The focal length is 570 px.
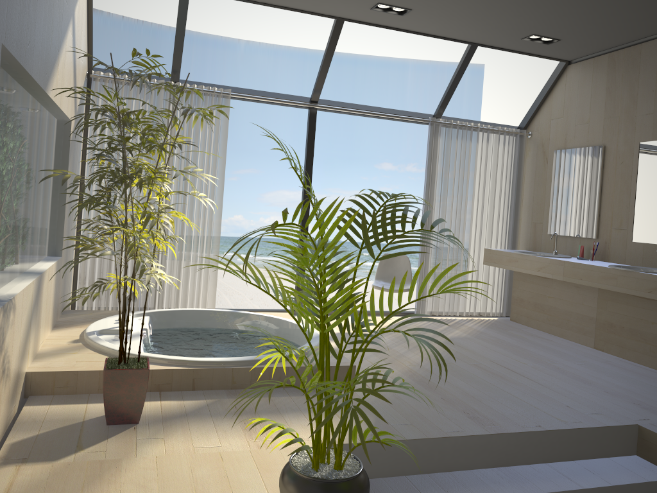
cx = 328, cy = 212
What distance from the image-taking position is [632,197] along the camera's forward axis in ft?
16.3

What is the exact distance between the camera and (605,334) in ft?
16.3

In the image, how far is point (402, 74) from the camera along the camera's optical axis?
53.5 feet

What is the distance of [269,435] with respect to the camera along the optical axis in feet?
6.25

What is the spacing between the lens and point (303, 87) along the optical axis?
16025 millimetres

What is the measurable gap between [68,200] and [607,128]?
15.4 feet

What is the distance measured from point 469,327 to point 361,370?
85.6 inches

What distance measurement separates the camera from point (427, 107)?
16326mm

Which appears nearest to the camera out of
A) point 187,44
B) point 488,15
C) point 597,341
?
point 488,15

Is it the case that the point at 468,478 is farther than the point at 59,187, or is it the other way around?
the point at 59,187

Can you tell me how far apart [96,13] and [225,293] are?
25.7 feet

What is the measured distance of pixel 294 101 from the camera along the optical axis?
17.8 ft

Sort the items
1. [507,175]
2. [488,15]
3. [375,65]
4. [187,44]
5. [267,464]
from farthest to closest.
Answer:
[375,65], [187,44], [507,175], [488,15], [267,464]

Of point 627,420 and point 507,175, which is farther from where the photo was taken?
point 507,175

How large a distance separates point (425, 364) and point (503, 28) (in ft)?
9.68

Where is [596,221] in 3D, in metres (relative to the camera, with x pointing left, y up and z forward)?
(-2.50, -0.09, 5.29)

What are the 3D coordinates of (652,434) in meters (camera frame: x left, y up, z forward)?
(-1.76, -1.20, 3.08)

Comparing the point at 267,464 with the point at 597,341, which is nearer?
the point at 267,464

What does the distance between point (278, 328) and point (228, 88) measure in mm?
2323

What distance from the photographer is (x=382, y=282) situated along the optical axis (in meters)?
5.54

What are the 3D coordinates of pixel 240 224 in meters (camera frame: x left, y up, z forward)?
(2.44, -0.35, 15.73)

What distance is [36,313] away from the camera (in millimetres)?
3125

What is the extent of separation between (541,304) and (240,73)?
38.9 feet
